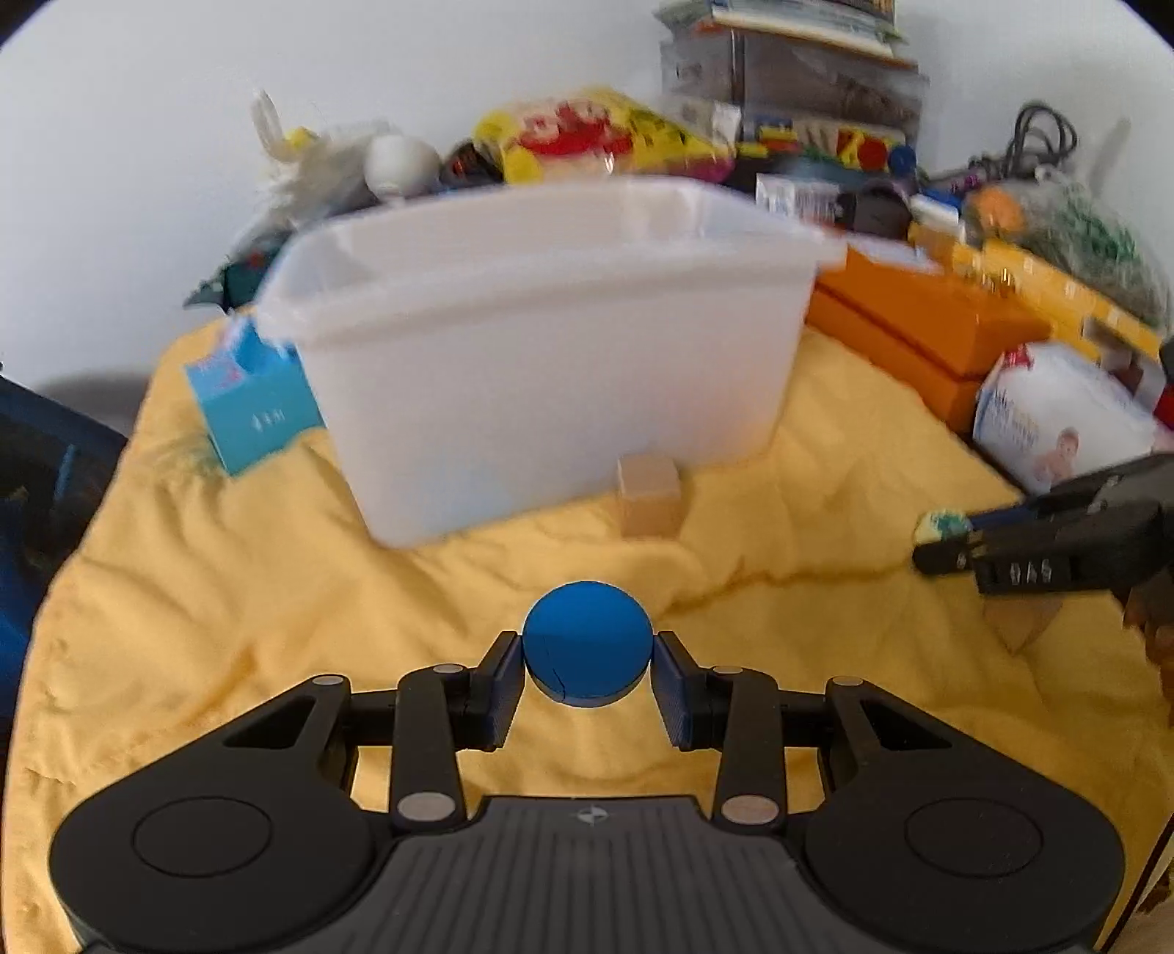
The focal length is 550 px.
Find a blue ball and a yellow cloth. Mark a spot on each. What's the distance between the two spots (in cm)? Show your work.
Blue ball: pixel (588, 643), depth ≈ 14.3 cm
Yellow cloth: pixel (219, 646), depth ≈ 21.0 cm
Difference in the image plane ≈ 17.3 cm
Depth difference = 21.0 − 14.3 = 6.7 cm
Distance = √(difference in the image plane² + depth difference²) = √(17.3² + 6.7²) = 18.6 cm
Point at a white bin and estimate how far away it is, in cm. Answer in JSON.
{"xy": [542, 338], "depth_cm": 20.8}
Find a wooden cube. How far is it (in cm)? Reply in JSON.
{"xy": [650, 496], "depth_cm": 25.5}
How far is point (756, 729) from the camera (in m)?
0.080
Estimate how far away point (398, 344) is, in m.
0.188
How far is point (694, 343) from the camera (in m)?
0.235
